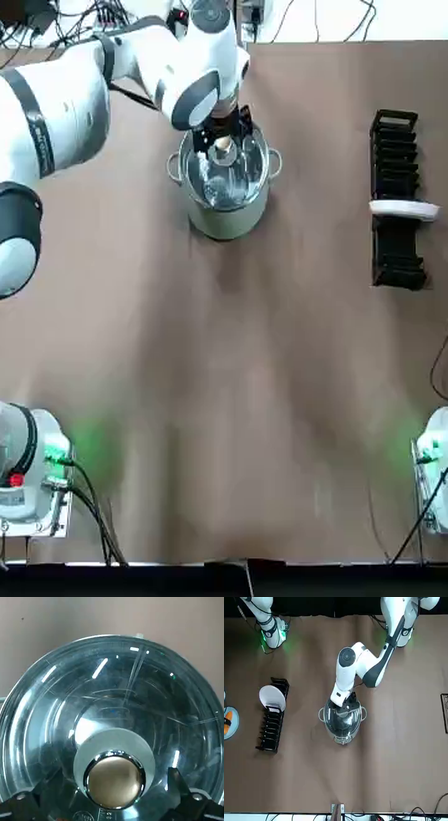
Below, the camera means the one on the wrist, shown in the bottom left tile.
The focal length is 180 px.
The round metal knob @ (114, 779) is located 3.0 centimeters from the end effector's fingertips.
